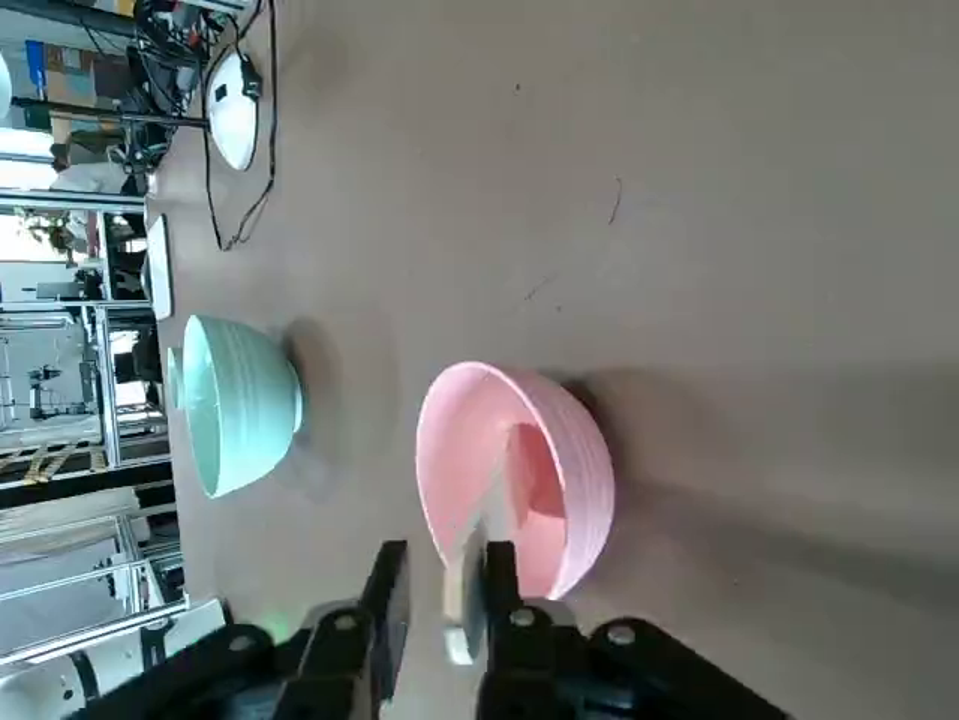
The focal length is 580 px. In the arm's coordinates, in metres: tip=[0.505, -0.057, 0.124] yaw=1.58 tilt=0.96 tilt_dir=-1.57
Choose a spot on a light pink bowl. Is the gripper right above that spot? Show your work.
Light pink bowl: at (477, 401)
Where the gripper would land: (726, 476)
Error right in the image ≈ -0.120 m
Error up in the image ≈ 0.017 m
Image right, in the arm's axes = (cos(yaw), sin(yaw)) = (cos(1.58), sin(1.58)) = (-0.009, 1.000)
Image up, in the arm's axes = (-sin(yaw), cos(yaw)) = (-1.000, -0.009)
Move = error right × image right + error up × image up = -0.120 × (-0.009, 1.000) + 0.017 × (-1.000, -0.009) = (-0.016, -0.120) m
Goal = tip + move = (0.505, -0.057) + (-0.016, -0.120) = (0.489, -0.177) m
Length of the move = √((-0.016)² + (-0.120)²) = 0.121 m
Lined up (within 0.02 m)? 0.121 ≥ 0.02, so no
